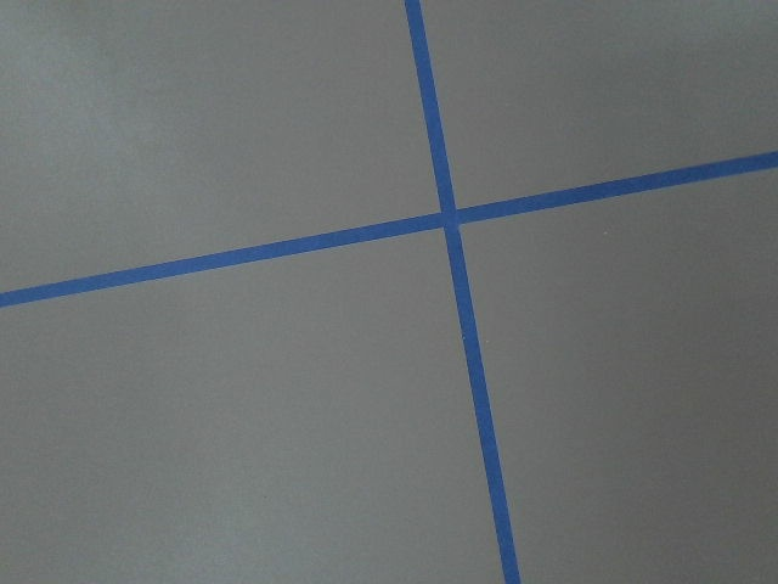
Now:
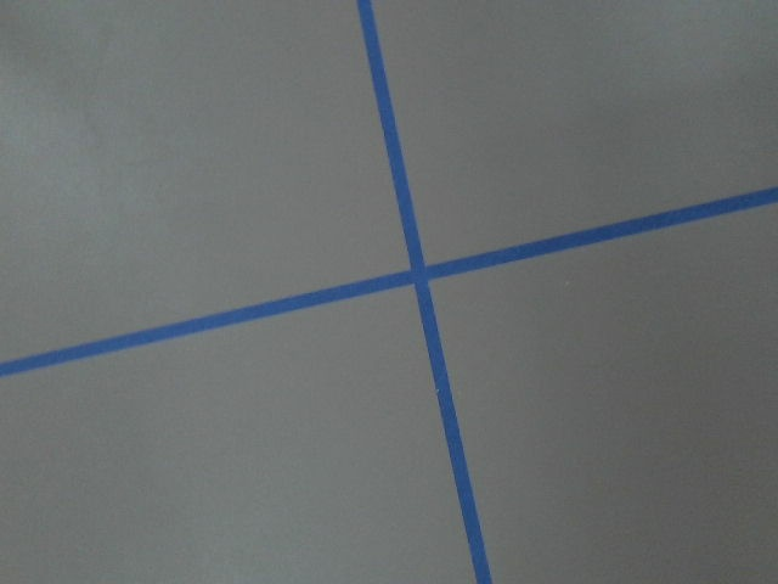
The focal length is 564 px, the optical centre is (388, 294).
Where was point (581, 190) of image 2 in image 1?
[623, 134]
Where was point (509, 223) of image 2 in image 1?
[546, 166]
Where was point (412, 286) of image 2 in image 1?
[441, 229]
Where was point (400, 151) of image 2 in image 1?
[433, 86]
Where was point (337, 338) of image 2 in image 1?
[361, 282]
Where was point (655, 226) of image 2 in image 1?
[698, 175]
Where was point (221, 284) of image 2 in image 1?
[241, 221]
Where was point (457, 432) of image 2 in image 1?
[483, 381]
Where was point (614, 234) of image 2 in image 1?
[655, 181]
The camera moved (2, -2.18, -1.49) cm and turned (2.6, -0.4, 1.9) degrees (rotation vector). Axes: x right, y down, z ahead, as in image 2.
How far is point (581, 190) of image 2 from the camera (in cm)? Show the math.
Same point in image 1: (623, 134)
Lens distortion: small
With the camera's turn undone = (623, 134) rotated by (-2.6, 0.4, -1.9) degrees = (620, 153)
Shift in x = 620 − 581 = 39 px
Pixels from centre = 620 − 388 = 232 px
Depth = (focal length × move right − pixels from centre × move ahead) ÷ shift = (564 × 2 − 232 × (-1.49)) ÷ 39 = (1128 − (-345.68)) ÷ 39 = 1473.68 ÷ 39 = 37.8 cm
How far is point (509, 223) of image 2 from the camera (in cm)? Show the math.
Same point in image 1: (546, 166)
Lens distortion: small
With the camera's turn undone = (546, 166) rotated by (-2.6, 0.4, -1.9) degrees = (545, 187)
Shift in x = 545 − 509 = 36 px
Pixels from centre = 545 − 388 = 157 px
Depth = (focal length × move right − pixels from centre × move ahead) ÷ shift = (564 × 2 − 157 × (-1.49)) ÷ 36 = (1128 − (-233.93)) ÷ 36 = 1361.93 ÷ 36 = 37.8 cm
